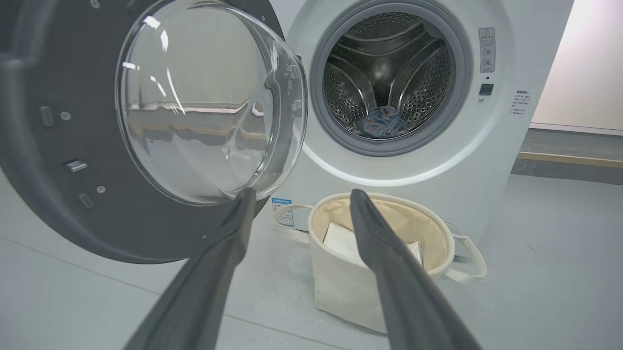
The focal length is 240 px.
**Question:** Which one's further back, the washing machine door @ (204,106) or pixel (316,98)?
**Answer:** Pixel (316,98)

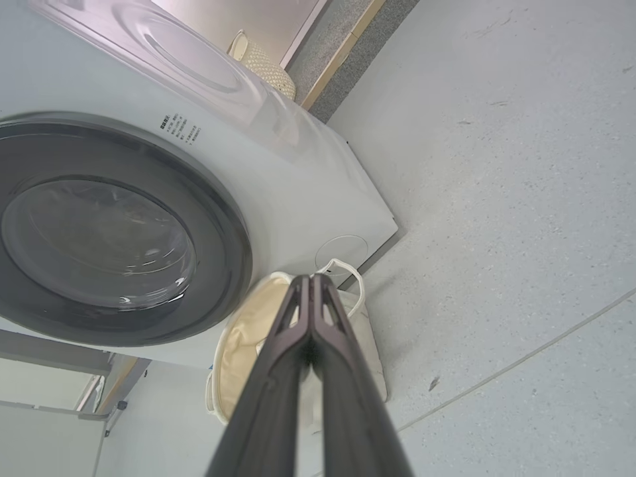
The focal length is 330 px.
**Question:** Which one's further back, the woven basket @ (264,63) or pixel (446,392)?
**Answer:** The woven basket @ (264,63)

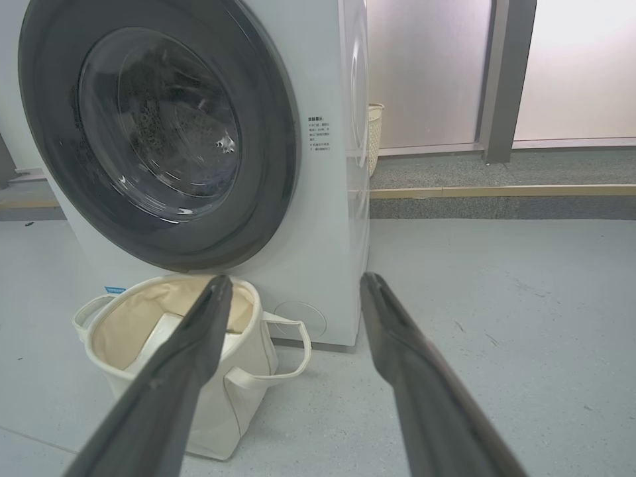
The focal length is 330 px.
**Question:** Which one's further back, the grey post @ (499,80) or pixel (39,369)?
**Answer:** The grey post @ (499,80)

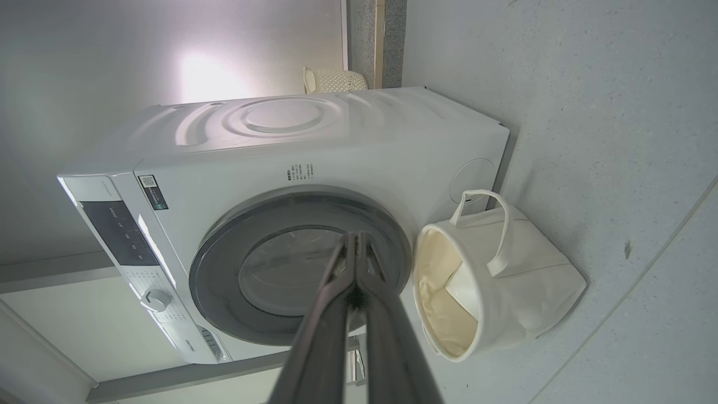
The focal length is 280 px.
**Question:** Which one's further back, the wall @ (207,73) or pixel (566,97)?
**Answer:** The wall @ (207,73)

